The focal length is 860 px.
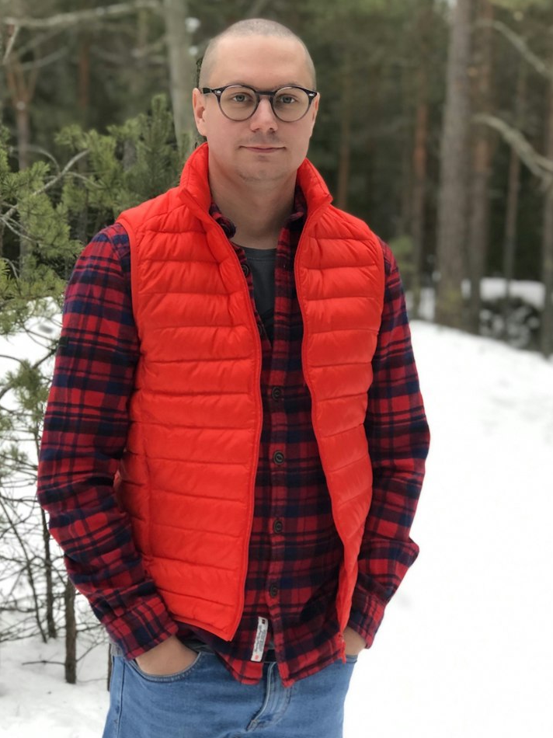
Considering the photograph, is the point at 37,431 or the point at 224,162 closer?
the point at 224,162

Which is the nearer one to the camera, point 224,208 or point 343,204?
point 224,208

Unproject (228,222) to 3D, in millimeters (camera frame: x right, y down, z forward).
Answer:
(-99, -302, 1785)

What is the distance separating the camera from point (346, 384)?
6.08 ft

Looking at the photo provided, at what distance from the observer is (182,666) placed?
1692 mm

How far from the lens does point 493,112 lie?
63.3ft

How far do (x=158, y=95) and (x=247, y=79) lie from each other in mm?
1918

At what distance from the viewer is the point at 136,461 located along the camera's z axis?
5.70ft

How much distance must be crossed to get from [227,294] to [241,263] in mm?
91

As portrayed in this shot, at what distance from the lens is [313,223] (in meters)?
1.84

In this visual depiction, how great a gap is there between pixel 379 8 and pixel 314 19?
14.7 feet

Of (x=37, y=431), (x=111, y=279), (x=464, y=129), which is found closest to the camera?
(x=111, y=279)

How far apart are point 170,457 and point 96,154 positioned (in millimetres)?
1861

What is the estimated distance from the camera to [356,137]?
22.3m

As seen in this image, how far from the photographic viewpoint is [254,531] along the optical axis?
1759 mm

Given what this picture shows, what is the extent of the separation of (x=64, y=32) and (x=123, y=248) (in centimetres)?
1950

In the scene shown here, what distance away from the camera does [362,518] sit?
1911 mm

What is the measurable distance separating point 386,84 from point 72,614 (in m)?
21.2

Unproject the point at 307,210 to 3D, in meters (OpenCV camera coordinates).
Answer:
(0.07, -0.34, 1.86)

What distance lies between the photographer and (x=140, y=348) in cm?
170

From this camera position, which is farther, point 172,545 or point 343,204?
point 343,204

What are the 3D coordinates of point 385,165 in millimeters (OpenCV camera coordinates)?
(3262, -6067, 25802)

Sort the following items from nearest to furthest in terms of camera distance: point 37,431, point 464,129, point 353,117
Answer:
point 37,431, point 464,129, point 353,117
